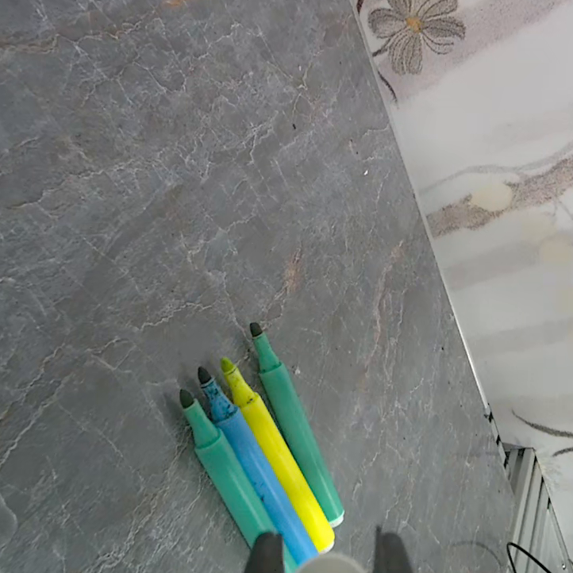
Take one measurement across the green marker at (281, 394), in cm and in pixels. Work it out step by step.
Real size ~ 11.8 cm
Edges: (252, 322), (334, 525)
Size in pixels = sqrt((334 - 252)**2 + (525 - 322)**2) = 219 px
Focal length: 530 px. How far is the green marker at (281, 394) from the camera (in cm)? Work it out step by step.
Depth = focal length * real size / size in pixels = 530 * 11.8 / 219 = 28.6 cm
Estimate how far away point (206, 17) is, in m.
0.333
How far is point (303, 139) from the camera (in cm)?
39.7
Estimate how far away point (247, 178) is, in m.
0.331
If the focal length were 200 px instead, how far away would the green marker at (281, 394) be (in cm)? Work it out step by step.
Depth = focal length * real size / size in pixels = 200 * 11.8 / 219 = 10.8 cm
